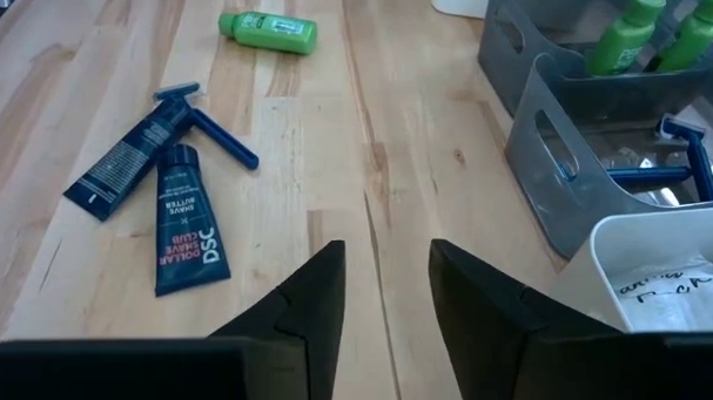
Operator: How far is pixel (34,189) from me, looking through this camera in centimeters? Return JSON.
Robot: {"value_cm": 28.0}
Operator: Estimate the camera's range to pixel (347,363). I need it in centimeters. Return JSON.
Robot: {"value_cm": 22.2}
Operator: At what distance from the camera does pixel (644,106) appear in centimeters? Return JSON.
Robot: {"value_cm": 33.2}
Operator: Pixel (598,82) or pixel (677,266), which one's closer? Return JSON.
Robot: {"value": "pixel (677,266)"}
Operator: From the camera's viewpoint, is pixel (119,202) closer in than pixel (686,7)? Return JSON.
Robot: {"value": true}
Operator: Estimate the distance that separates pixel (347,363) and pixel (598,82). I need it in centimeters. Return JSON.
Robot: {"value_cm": 28.2}
